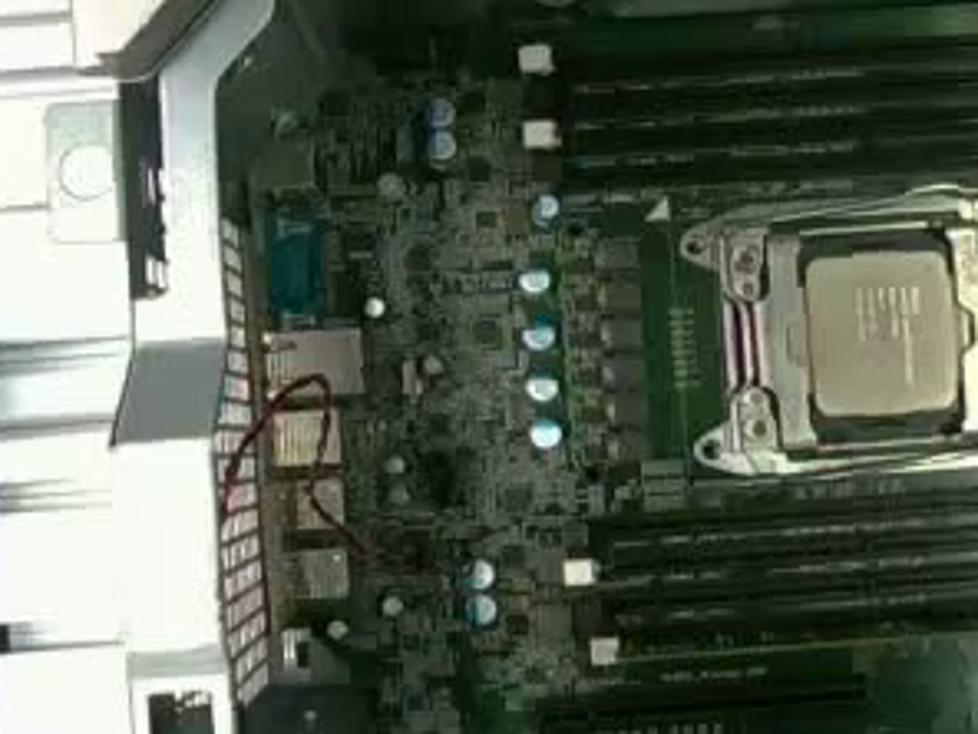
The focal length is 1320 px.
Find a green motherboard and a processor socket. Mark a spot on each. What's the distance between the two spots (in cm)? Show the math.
Green motherboard: at (434, 405), depth: about 35.6 cm
Processor socket: at (864, 335), depth: about 35.2 cm
Offset in the image plane: about 11.7 cm
Depth offset = 35.6 - 35.2 = 0.4 cm
Straight-line distance = sqrt(offset in the image plane^2 + depth offset^2) = sqrt(11.7^2 + 0.4^2) = 11.7 cm
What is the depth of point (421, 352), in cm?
35.7
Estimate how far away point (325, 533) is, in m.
0.34
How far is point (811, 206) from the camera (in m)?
0.36
